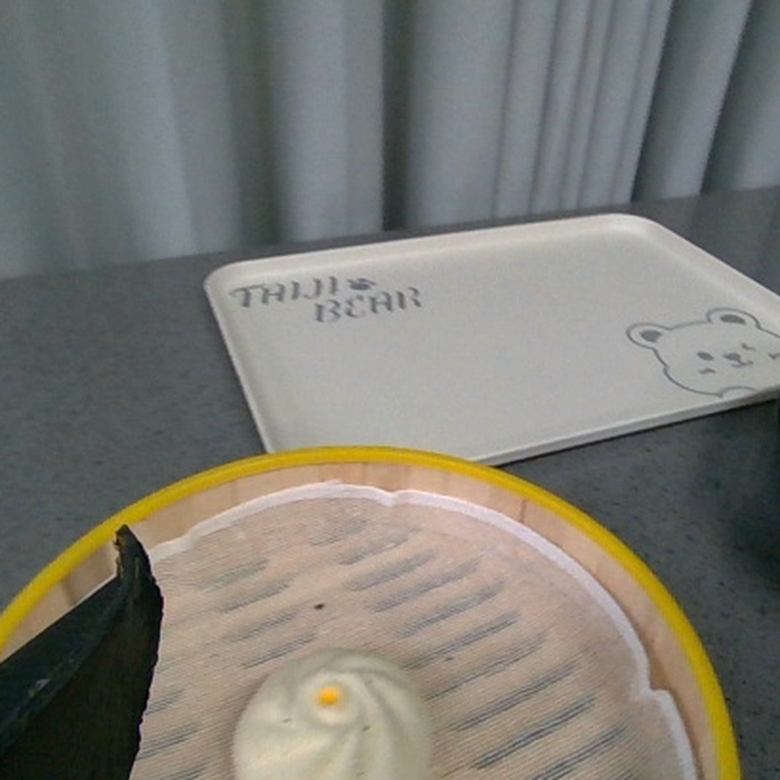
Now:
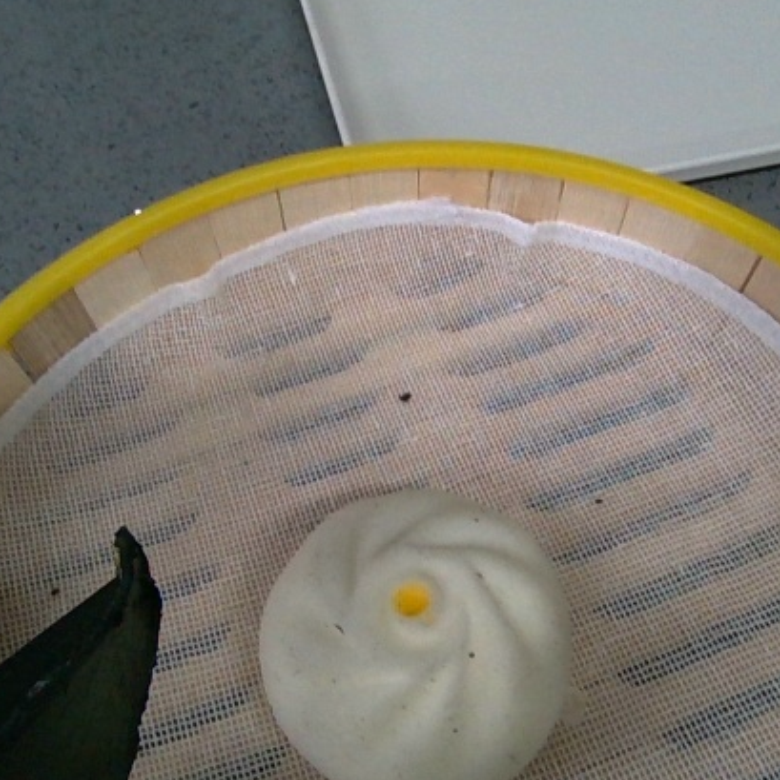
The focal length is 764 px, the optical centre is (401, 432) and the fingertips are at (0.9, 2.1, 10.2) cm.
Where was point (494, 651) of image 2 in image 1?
[380, 725]
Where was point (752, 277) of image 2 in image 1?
[524, 513]
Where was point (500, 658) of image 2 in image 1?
[384, 730]
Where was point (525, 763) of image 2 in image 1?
out of view
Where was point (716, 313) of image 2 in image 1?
[510, 537]
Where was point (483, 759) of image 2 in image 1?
out of view
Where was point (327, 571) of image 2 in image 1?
[276, 691]
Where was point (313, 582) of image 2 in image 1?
[268, 699]
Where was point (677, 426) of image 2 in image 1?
[496, 609]
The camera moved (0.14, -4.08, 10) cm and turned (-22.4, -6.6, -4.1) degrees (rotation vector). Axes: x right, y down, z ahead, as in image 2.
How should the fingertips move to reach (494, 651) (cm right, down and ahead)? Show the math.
Match in image 1: (380, 725)
Lens distortion: small
Corrected for the turn = (380, 725) rotated by (22.4, 6.6, 4.1) degrees = (458, 414)
Shift in y = 414 − 651 = -237 px
Pixels from centre = 414 − 432 = -18 px
Depth = (focal length × move down − pixels from centre × move ahead) ÷ shift = (764 × (-4.08) − (-18) × 10) ÷ (-237) = (-3117.12 − (-180)) ÷ (-237) = -2937.12 ÷ (-237) = 12.4 cm
Right of the camera = (x − centre x) × depth ÷ focal length = (494 − 401) × 12.4 ÷ 764 = 1.5 cm
Down from the camera = (y − centre y) × depth ÷ focal length = (651 − 432) × 12.4 ÷ 764 = 3.6 cm
Offset = (right, down, depth) − fingertips = (1.5, 3.6, 12.4) − (0.9, 2.1, 10.2) = (0.6, 1.5, 2.2) cm
Between the fingers? no
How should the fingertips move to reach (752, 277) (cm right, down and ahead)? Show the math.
Match in image 1: (524, 513)
Lens distortion: small
Corrected for the turn = (524, 513) rotated by (22.4, 6.6, 4.1) degrees = (628, 219)
Shift in x = 628 − 752 = -124 px
Pixels from centre = 628 − 401 = 227 px
Depth = (focal length × move right − pixels from centre × move ahead) ÷ shift = (764 × 0.14 − 227 × 10) ÷ (-124) = (106.96 − 2270) ÷ (-124) = -2163.04 ÷ (-124) = 17.4 cm
Right of the camera = (x − centre x) × depth ÷ focal length = (752 − 401) × 17.4 ÷ 764 = 8.0 cm
Down from the camera = (y − centre y) × depth ÷ focal length = (277 − 432) × 17.4 ÷ 764 = -3.5 cm
Offset = (right, down, depth) − fingertips = (8.0, -3.5, 17.4) − (0.9, 2.1, 10.2) = (7.1, -5.6, 7.2) cm
Between the fingers? no
